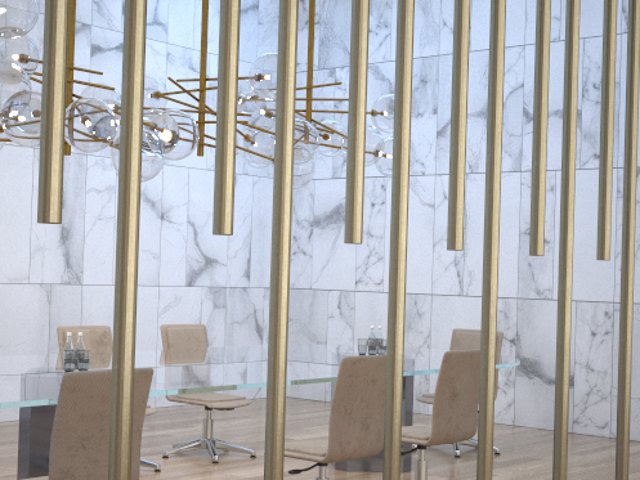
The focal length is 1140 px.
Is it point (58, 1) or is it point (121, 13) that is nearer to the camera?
point (58, 1)

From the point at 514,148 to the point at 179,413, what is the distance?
4227 millimetres

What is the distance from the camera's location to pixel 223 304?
12389 millimetres

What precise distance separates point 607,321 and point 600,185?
9.00 metres

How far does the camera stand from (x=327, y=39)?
42.5ft

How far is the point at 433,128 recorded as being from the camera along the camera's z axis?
12019 millimetres

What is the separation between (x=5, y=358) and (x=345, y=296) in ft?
19.8

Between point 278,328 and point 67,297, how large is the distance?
9693 mm

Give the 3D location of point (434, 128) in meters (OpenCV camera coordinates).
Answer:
(1.19, -1.17, 12.01)

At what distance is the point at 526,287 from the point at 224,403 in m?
3.90

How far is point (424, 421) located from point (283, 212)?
10.2 metres

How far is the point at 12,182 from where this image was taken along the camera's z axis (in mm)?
10232

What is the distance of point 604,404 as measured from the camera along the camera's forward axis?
10.7 metres

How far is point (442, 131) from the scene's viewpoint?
11.9m

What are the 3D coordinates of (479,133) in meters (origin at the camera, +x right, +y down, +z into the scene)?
(1.61, -1.08, 11.66)

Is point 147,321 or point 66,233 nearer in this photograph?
point 66,233

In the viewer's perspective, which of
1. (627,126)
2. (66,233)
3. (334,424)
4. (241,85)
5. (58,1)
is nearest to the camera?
(58,1)

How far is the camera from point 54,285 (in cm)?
1061

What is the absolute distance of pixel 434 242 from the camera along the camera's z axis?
39.2 ft

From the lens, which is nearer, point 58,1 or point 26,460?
point 58,1

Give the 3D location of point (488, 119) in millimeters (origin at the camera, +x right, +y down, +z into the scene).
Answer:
(252, -181, 1723)

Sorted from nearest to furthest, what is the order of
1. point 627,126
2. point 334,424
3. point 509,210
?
point 627,126 < point 334,424 < point 509,210

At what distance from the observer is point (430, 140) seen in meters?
12.0
